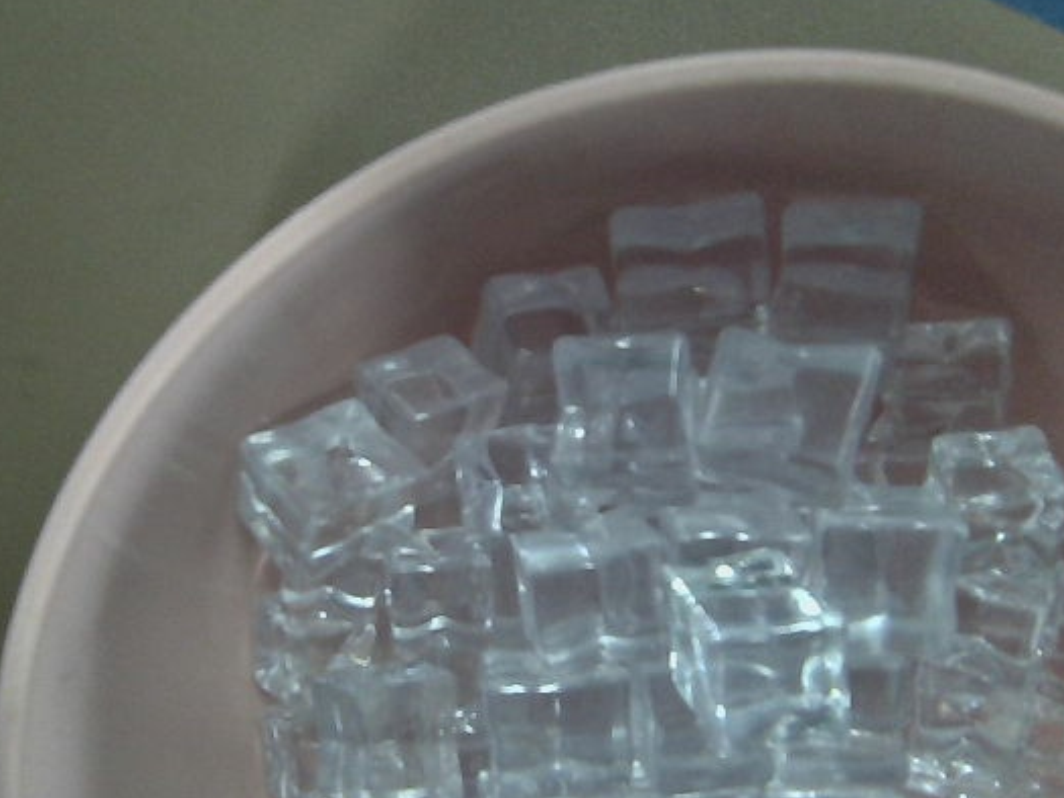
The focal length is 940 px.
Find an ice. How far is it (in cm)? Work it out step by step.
Pixel: (527, 308)
Opposite edges: (538, 272), (546, 421)
Span in pixels = √((546 − 538)² + (421 − 272)²) = 149 px
Actual span ≈ 2.6 cm
Distance = focal length × actual span / span in pixels = 940 × 2.6 / 149 = 16.4 cm
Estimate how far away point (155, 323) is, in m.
0.208
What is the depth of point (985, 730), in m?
0.167
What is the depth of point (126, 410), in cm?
11.4
